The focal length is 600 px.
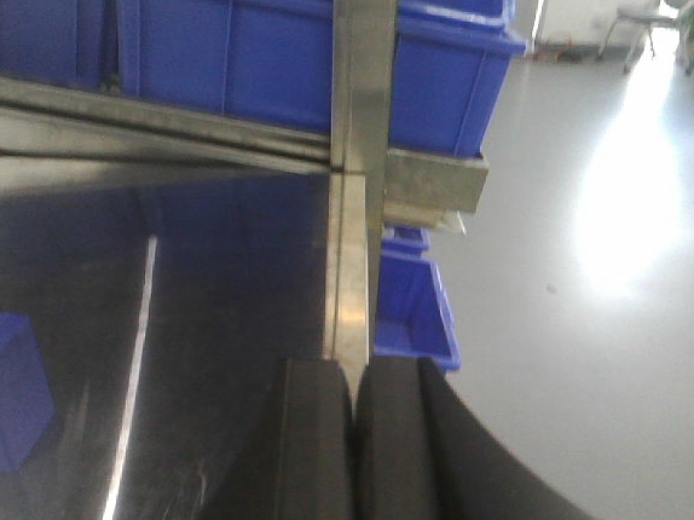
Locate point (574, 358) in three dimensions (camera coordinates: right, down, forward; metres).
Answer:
(0.640, 0.277, 1.697)

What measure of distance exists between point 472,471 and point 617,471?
151.5 centimetres

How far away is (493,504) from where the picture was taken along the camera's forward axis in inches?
2.90

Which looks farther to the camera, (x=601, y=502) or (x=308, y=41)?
(x=601, y=502)

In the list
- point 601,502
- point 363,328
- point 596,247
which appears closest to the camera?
point 363,328

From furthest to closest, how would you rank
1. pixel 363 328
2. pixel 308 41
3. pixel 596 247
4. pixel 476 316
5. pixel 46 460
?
pixel 596 247
pixel 476 316
pixel 308 41
pixel 363 328
pixel 46 460

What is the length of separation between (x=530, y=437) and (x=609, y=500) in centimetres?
20.7

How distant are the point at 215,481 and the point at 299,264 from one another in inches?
8.90

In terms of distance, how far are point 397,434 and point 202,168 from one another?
63.6cm

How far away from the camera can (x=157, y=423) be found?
34.7 centimetres

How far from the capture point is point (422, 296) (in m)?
1.190

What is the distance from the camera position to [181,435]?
341 millimetres

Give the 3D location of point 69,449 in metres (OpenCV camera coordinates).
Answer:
(-0.148, 0.101, 0.328)

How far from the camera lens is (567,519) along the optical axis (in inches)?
2.81

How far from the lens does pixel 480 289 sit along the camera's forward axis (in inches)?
76.98

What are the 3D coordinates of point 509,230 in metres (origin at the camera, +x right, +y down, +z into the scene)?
(0.632, -0.116, 2.323)

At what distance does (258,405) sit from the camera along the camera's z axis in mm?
363

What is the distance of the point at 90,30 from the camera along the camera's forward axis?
0.735m

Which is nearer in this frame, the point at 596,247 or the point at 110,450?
the point at 110,450

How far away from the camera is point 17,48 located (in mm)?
736

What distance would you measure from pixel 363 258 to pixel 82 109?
40.2 centimetres

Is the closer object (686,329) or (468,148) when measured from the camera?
(468,148)

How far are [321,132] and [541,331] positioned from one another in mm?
1265
